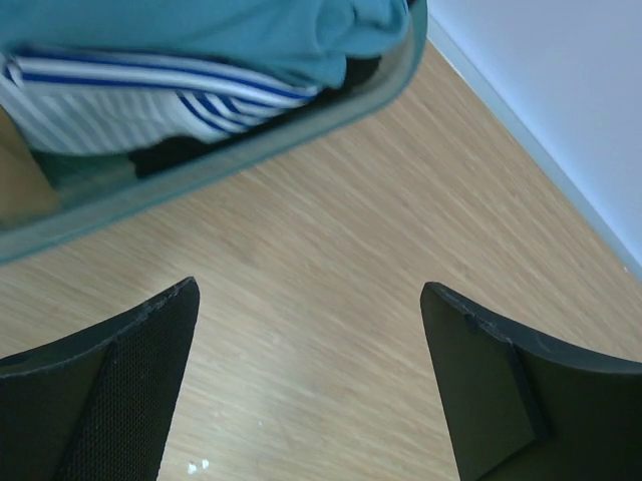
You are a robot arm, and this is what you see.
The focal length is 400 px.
| the cloth at 76,102 lateral displacement from the gripper axis | 0.118 m left |
| the cloth at 76,102 offset from the jaw tips along pointing direction | 0.098 m |
